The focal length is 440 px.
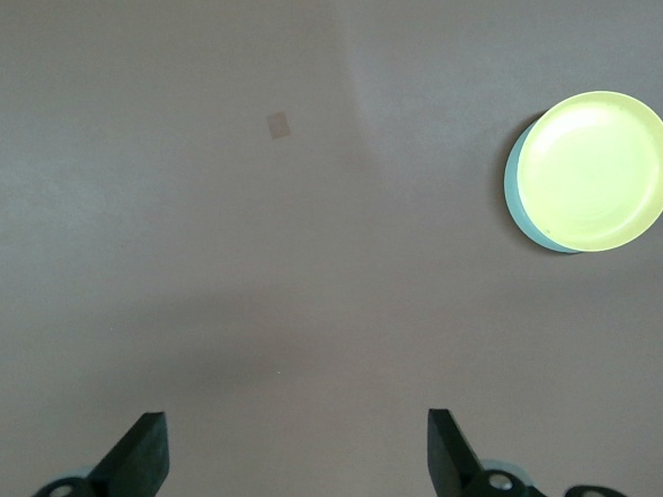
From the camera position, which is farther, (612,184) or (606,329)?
(606,329)

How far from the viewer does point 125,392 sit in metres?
0.584

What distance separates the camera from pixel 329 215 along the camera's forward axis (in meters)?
0.553

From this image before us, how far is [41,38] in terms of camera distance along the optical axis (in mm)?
528

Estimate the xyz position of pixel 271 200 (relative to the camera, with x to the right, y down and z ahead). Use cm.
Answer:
(-7.5, -6.0, 55.2)

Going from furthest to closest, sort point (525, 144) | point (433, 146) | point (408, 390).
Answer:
point (408, 390)
point (433, 146)
point (525, 144)

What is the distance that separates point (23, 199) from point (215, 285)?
267 millimetres

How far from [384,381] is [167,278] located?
12.34 inches

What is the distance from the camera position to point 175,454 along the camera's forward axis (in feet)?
1.950

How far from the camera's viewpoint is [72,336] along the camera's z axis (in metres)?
0.575

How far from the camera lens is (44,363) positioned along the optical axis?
0.580m

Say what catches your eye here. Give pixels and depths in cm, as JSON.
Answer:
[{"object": "yellow plate", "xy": [595, 170], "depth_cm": 52.6}]

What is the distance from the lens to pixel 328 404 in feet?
1.917

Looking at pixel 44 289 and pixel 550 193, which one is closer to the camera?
pixel 550 193

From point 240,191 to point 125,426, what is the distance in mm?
357

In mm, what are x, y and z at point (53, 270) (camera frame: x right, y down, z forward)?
(-361, 29, 564)

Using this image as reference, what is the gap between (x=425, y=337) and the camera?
0.572 metres

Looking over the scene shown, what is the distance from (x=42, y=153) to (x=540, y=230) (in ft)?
2.027
